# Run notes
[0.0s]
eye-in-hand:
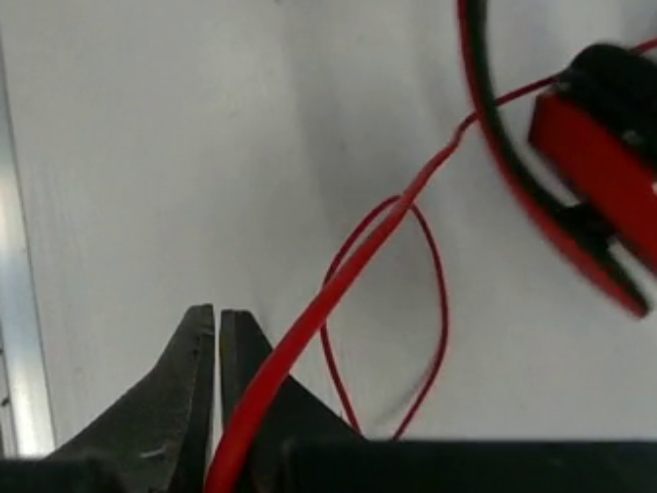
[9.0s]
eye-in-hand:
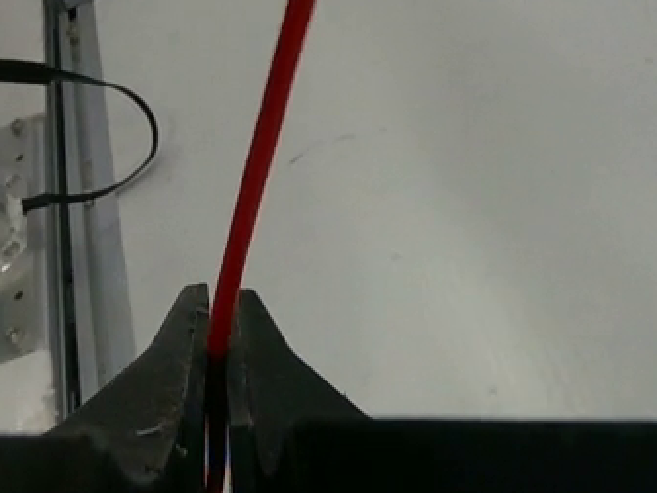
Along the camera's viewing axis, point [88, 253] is 18 inches out.
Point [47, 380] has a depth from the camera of 16 inches.
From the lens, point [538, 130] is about 17 inches away.
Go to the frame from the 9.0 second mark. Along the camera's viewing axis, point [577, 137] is 17 inches out.
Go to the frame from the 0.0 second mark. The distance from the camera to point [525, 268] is 16 inches.
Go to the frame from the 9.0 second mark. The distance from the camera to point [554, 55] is 18 inches.
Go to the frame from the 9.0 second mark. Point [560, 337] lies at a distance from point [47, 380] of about 10 inches.
